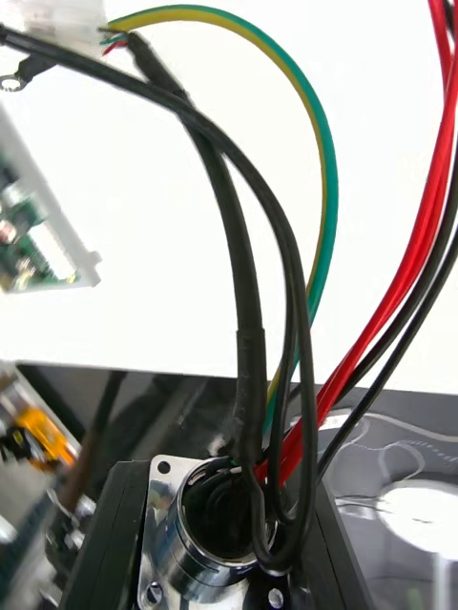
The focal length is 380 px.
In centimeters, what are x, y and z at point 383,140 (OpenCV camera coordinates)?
(12.8, -13.4, 30.3)

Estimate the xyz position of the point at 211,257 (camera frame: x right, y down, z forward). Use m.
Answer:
(-0.017, -0.055, 0.447)

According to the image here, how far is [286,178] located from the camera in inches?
14.03

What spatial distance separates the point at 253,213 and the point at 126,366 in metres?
0.397

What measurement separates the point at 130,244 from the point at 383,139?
1.056 ft

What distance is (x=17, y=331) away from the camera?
30.09 inches

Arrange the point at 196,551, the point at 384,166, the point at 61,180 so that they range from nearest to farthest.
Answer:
the point at 196,551 < the point at 384,166 < the point at 61,180

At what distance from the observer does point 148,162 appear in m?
0.410

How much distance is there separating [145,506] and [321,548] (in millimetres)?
42

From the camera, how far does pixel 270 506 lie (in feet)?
0.293

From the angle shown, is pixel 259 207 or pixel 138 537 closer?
pixel 138 537

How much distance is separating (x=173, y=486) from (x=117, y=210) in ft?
1.394

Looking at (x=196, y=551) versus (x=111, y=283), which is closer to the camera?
(x=196, y=551)

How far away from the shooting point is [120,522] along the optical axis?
83 mm

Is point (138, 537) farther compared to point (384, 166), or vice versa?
point (384, 166)

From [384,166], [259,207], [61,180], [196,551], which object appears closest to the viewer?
[196,551]

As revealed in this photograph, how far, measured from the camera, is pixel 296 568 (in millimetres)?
79

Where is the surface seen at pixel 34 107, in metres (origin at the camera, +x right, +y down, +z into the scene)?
(-0.223, -0.230, 0.433)

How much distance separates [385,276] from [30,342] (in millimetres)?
697

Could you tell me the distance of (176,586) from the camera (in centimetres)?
8.2

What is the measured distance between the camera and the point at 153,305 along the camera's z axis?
1.774 feet

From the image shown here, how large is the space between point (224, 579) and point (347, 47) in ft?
1.099

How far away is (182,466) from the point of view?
100mm
